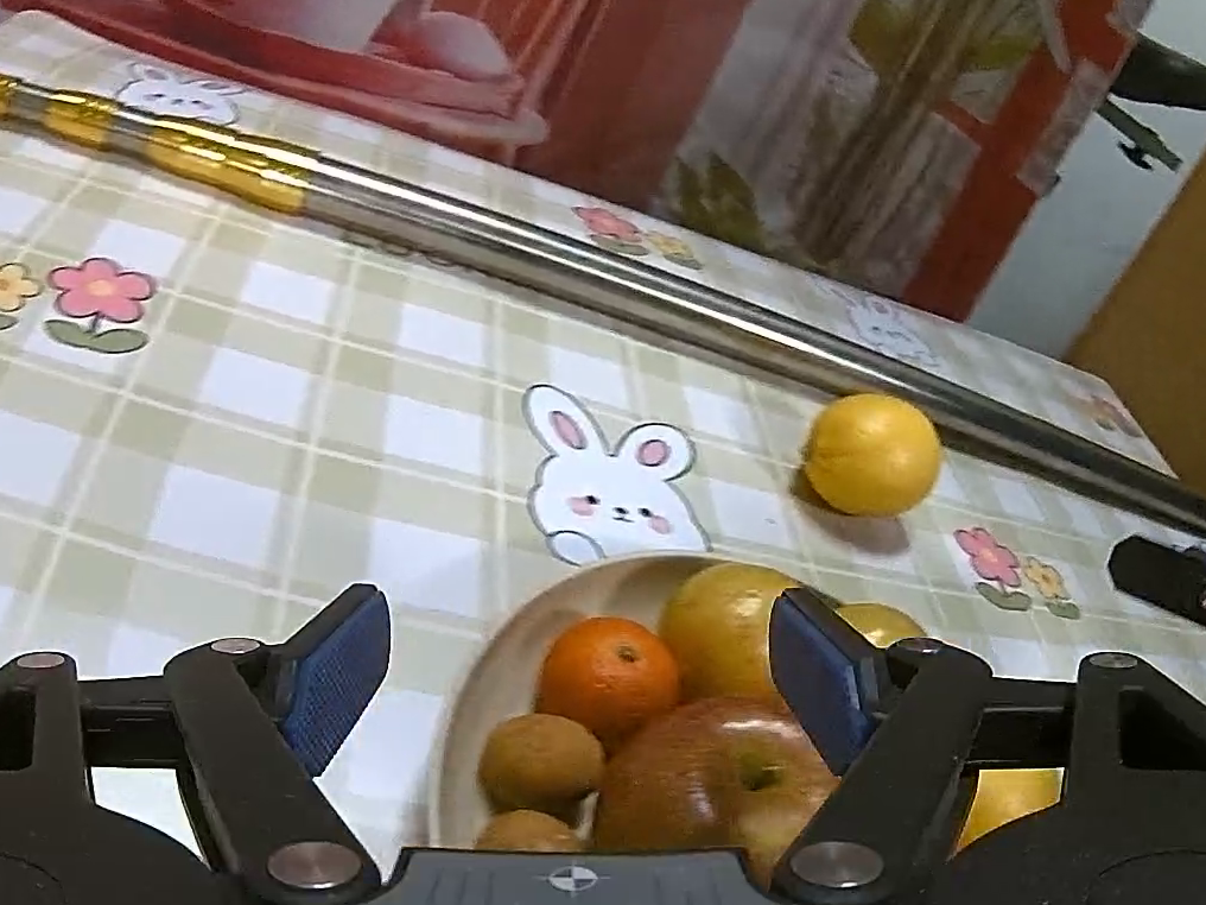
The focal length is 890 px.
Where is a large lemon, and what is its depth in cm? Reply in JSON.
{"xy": [871, 456], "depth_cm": 35.5}
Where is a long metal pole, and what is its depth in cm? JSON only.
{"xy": [284, 178], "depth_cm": 37.6}
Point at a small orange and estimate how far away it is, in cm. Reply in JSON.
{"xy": [607, 671], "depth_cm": 22.1}
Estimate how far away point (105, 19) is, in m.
0.584
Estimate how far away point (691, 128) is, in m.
0.740
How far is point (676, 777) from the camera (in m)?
0.180
